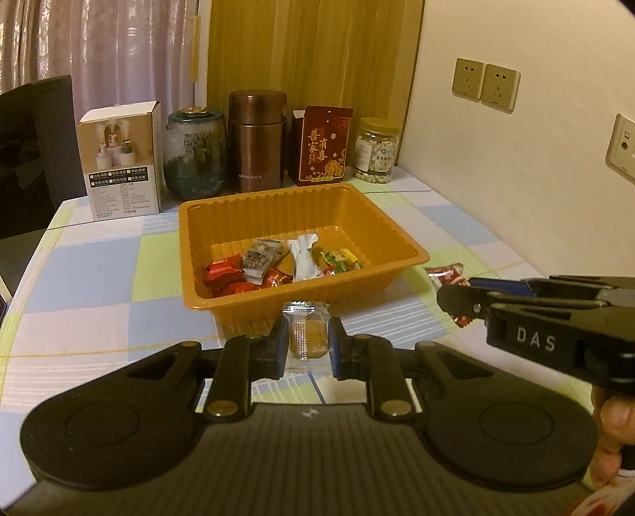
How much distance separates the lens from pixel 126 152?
39.4 centimetres

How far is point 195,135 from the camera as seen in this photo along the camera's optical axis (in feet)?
1.481

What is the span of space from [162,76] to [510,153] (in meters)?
1.342

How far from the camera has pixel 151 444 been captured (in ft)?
0.143

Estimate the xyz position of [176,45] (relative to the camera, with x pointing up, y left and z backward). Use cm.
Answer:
(91.5, 59.0, -98.4)

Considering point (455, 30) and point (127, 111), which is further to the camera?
point (455, 30)

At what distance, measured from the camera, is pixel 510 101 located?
0.423m

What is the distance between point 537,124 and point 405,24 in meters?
0.408

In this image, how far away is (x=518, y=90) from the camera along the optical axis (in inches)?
15.75

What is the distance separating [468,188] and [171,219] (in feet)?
1.990

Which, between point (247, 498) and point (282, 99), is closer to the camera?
point (247, 498)

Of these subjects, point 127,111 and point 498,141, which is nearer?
point 127,111

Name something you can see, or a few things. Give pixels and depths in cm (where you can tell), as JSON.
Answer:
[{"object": "green-yellow packet", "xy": [341, 260], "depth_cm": 39.9}, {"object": "counter", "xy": [99, 285], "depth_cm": 32.0}, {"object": "clear packet", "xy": [306, 331]}, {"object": "grey-brown packet", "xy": [262, 256], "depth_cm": 37.5}, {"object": "white wrapper", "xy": [304, 258], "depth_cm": 37.2}]

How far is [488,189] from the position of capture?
1.748ft

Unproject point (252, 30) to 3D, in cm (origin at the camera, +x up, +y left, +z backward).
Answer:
(43.6, 11.4, -45.9)

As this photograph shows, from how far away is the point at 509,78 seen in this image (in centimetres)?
40.5

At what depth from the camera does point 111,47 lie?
2.845 ft

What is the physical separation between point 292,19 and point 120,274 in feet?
1.860
